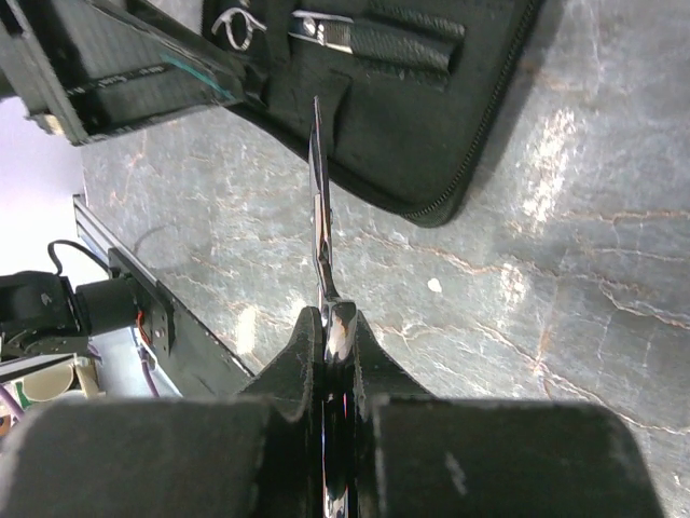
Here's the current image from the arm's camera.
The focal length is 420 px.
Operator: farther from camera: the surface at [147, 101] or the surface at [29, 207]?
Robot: The surface at [29, 207] sits farther back.
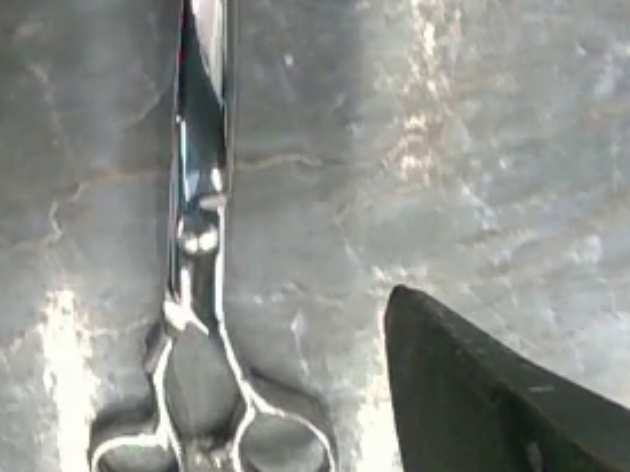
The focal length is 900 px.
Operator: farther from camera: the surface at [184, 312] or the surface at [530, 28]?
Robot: The surface at [184, 312] sits farther back.
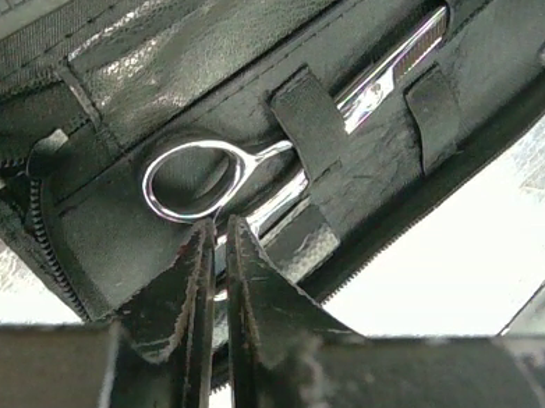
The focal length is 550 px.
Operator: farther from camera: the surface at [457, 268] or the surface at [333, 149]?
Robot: The surface at [457, 268] sits farther back.
